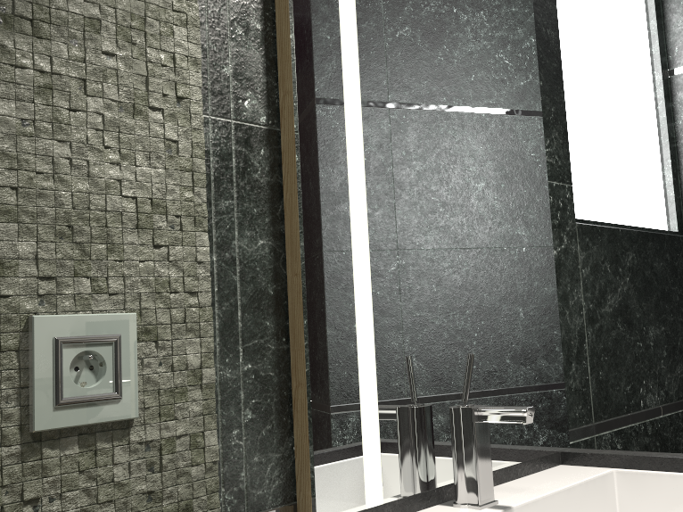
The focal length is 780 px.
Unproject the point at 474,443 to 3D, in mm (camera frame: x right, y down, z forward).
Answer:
(213, 301, 1235)

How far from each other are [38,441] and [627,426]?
1.38 metres

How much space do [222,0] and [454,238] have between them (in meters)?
0.56

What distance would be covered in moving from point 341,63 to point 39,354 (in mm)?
624

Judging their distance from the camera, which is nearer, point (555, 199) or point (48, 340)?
point (48, 340)

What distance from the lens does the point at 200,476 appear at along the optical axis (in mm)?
1057

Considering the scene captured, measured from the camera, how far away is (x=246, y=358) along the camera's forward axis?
113 centimetres

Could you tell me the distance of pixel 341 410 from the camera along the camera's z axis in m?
1.17

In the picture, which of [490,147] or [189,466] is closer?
[189,466]

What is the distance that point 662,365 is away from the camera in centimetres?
200

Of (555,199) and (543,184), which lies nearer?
(543,184)

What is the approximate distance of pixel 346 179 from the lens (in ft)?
4.04

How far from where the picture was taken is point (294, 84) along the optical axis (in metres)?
1.19

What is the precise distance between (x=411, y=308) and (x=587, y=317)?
65 centimetres

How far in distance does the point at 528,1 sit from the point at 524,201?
0.46m

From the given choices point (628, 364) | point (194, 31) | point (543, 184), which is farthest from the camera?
point (628, 364)

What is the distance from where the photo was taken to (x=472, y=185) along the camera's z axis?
1.45m

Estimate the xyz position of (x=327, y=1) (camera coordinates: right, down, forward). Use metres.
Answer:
(-0.02, -0.41, 1.25)

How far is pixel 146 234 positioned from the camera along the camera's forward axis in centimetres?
104

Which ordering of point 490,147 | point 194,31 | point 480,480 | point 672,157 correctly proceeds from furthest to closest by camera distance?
point 672,157 → point 490,147 → point 480,480 → point 194,31

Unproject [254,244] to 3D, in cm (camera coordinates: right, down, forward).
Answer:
(-12, -2, 116)

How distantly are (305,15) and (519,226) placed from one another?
0.61 metres

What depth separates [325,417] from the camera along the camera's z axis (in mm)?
1149
